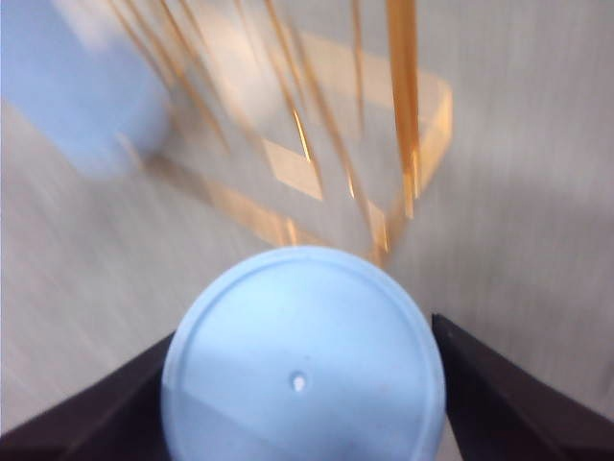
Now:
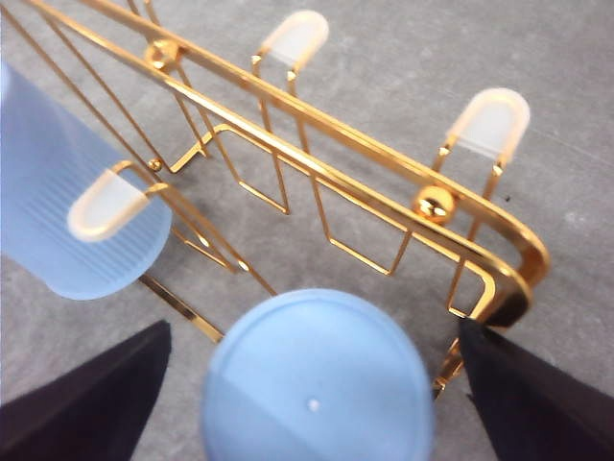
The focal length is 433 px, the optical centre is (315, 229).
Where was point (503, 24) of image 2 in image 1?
out of view
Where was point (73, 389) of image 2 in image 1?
on the gripper
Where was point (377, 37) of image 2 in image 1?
out of view
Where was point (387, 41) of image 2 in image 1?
out of view
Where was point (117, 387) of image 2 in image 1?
on the gripper
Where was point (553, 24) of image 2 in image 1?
out of view
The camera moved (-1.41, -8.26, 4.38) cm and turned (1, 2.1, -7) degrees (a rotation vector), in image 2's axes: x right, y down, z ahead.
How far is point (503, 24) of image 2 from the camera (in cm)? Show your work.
Match in image 1: out of view, so can't triangulate
Depth ≈ 34.5 cm
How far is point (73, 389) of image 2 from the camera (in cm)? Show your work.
Match in image 1: it moves with the camera, so can't triangulate
Depth ≈ 8.5 cm
